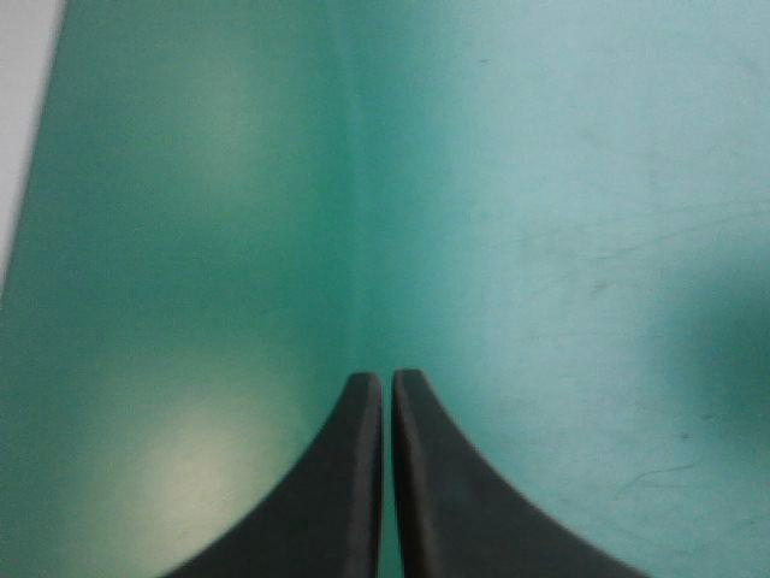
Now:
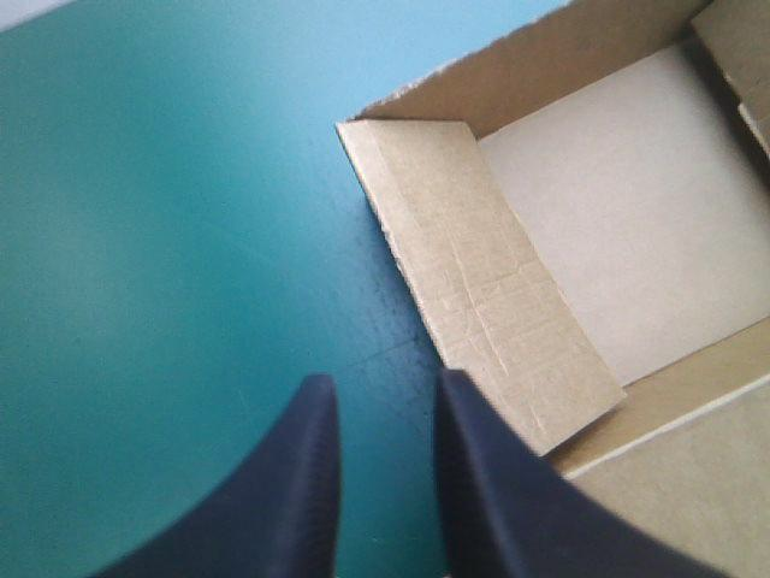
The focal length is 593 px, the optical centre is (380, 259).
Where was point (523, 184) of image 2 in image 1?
out of view
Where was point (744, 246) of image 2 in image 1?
out of view
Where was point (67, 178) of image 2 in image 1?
out of view
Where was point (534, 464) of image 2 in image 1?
on the gripper
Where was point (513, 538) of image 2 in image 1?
on the gripper
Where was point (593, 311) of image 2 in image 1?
out of view
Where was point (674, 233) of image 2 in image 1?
out of view
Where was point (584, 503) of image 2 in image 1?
on the gripper
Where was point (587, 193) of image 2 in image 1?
out of view
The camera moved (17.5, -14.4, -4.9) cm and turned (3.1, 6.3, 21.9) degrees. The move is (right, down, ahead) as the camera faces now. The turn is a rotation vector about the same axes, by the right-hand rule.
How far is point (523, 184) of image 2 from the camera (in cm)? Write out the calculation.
Same point in image 1: out of view, so can't triangulate
Depth ≈ 37.5 cm
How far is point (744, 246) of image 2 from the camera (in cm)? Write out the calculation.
Same point in image 1: out of view, so can't triangulate
Depth ≈ 35.3 cm
